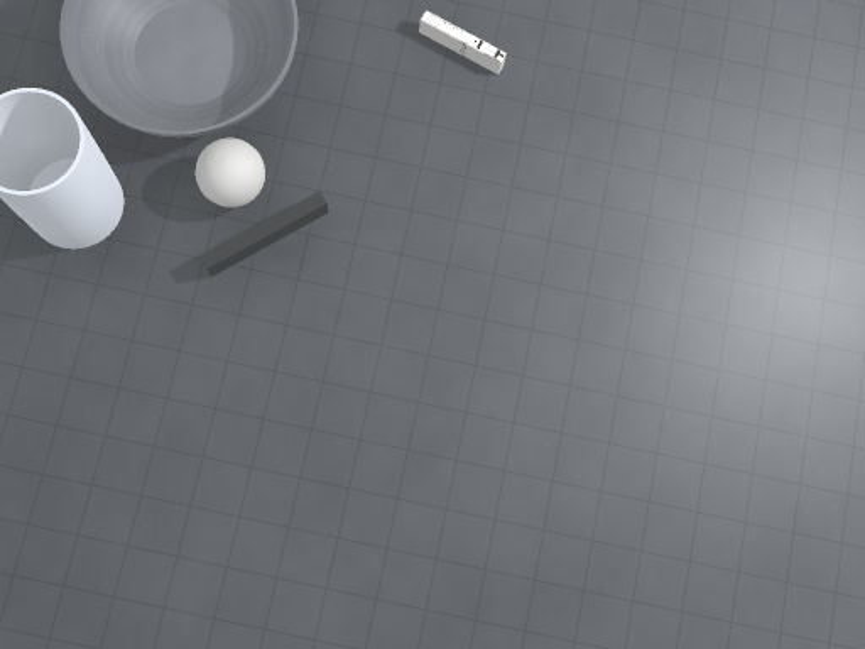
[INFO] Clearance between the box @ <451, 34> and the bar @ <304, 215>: 12.5 centimeters
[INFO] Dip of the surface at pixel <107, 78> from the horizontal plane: 41°
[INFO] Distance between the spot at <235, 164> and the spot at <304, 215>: 4.9 centimeters
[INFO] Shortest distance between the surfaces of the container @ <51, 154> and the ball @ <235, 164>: 4.5 centimeters
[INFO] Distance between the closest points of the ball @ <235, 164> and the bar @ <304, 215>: 1.5 centimeters
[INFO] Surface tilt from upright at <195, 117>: 53°
